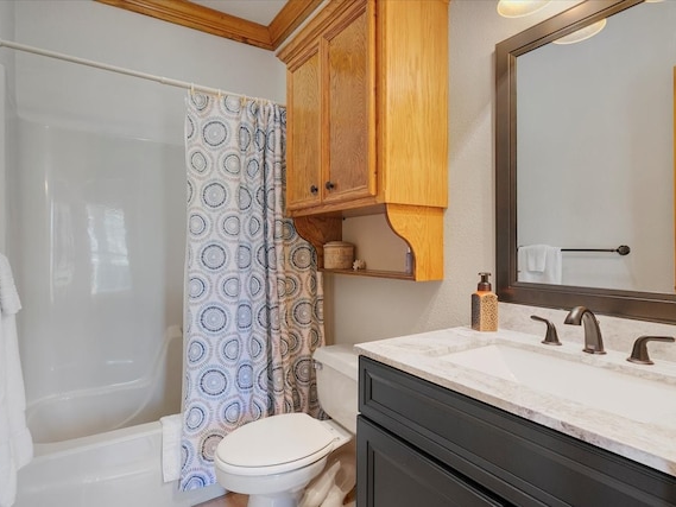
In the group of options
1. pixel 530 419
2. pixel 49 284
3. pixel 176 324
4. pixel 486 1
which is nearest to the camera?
pixel 530 419

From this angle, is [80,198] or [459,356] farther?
[80,198]

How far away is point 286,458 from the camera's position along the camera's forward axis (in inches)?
49.9

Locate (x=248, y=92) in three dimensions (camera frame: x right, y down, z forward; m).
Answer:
(-0.62, -1.11, 2.43)

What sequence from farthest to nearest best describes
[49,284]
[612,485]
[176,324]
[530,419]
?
[176,324]
[49,284]
[530,419]
[612,485]

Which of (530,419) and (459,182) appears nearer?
(530,419)

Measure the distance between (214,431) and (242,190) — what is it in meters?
1.16

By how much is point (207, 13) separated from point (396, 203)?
1.88 m

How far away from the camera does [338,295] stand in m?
2.09

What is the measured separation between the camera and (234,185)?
1.72 m

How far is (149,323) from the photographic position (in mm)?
2190

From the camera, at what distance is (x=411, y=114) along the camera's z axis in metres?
1.29

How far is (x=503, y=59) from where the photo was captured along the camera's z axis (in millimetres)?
1218

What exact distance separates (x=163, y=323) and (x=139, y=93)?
142cm

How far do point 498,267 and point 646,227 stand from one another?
1.31ft

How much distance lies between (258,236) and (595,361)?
1.42 meters

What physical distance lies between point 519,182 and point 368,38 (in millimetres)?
717

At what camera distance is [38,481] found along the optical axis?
1.34 m

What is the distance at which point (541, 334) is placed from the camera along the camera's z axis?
115cm

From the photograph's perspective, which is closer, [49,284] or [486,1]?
[486,1]

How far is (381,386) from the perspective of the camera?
0.95 m

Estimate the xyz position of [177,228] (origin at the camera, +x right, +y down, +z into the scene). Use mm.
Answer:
(-1050, -163, 2290)

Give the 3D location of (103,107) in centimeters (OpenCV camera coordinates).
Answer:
(-137, -85, 203)
